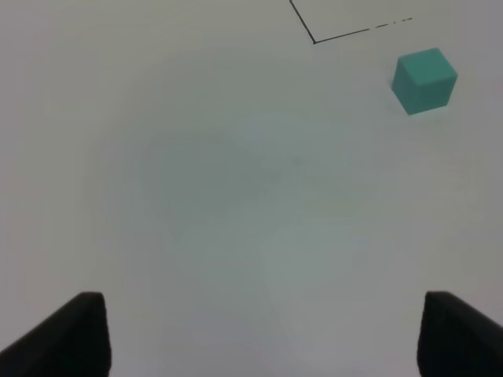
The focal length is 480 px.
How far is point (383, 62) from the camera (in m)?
0.51
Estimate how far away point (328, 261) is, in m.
0.38
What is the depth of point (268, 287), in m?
0.37
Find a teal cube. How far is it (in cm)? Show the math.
Position in the image: (425, 78)
Edge pixels: (417, 52), (431, 108)
Span in the image = √((431 − 417)² + (108 − 52)²) = 58 px
True span ≈ 5.6 cm
Depth = focal length × true span ÷ span in the image = 480 × 5.6 ÷ 58 = 46.3 cm
